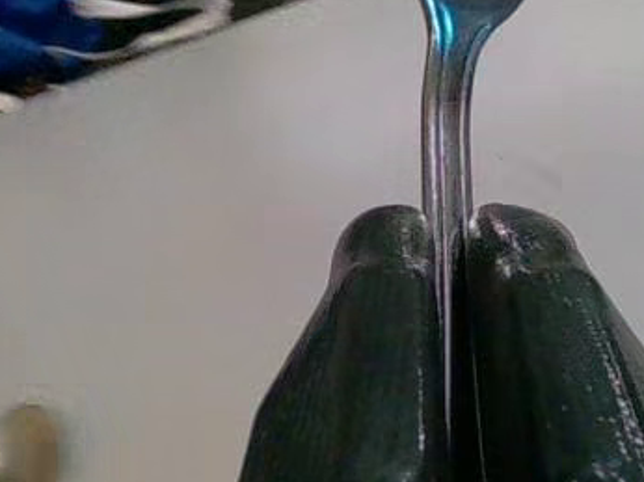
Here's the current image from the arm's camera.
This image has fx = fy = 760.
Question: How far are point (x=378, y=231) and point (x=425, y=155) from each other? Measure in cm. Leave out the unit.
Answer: 2.3

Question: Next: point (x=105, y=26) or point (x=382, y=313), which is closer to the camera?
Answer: point (x=382, y=313)

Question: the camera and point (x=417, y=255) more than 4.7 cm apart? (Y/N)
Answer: Y

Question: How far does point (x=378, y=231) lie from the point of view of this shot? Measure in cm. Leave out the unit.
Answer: 9.1

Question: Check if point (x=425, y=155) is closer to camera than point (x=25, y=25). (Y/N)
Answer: Y

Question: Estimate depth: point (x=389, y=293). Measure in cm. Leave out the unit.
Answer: 7.5

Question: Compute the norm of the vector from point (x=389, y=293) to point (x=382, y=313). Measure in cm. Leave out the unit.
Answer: 0.4

